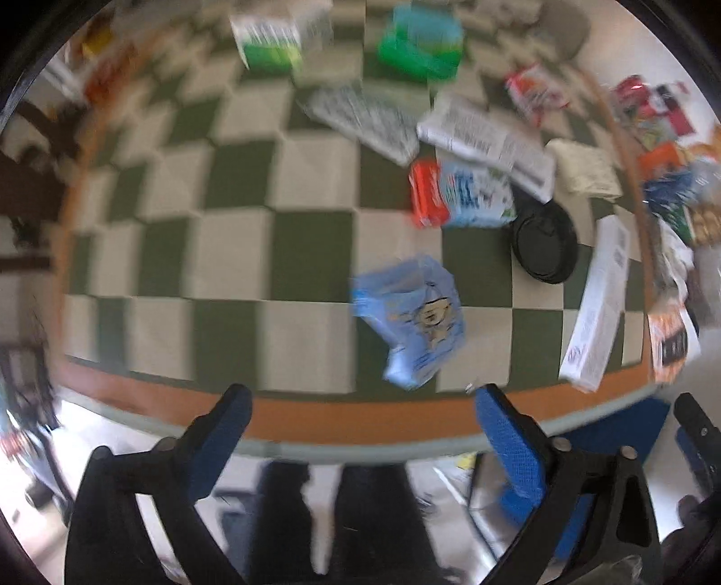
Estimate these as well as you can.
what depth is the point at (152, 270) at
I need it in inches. Approximately 6.6 inches
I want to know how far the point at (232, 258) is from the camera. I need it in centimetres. Approximately 17.4 centimetres
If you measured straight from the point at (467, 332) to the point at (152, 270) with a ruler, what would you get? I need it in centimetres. Approximately 24.4 centimetres
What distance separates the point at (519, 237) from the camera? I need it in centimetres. Approximately 18.9 centimetres
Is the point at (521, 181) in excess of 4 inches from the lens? Yes
